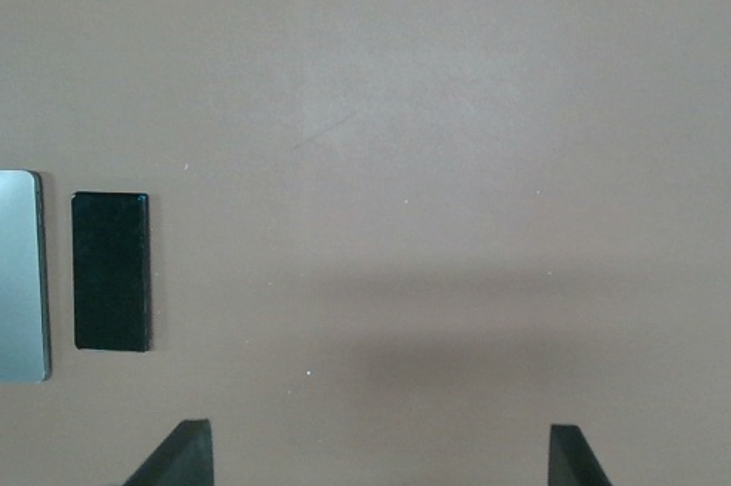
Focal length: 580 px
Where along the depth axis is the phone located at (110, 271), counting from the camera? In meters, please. About 0.557 meters.
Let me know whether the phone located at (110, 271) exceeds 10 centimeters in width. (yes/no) No.
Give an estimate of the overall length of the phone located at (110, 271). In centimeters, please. About 15.6 centimeters.
